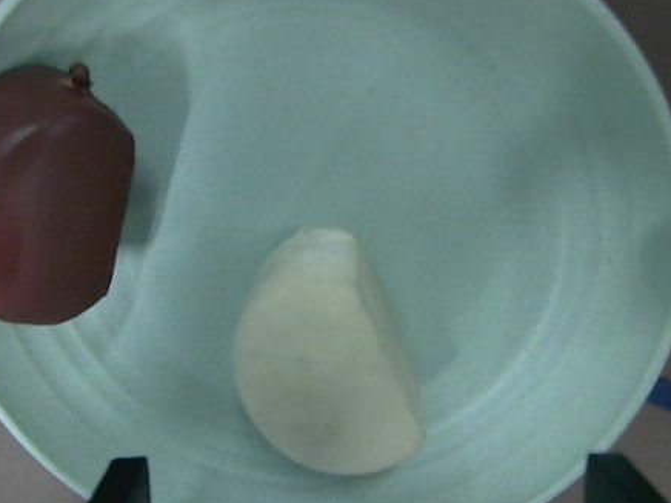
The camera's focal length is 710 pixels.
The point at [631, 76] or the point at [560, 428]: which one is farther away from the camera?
the point at [560, 428]

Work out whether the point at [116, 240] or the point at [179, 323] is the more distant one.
the point at [179, 323]

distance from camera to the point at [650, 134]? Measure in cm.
17.3cm

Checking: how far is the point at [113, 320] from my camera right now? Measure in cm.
22.0cm

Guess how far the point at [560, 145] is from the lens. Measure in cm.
18.9cm

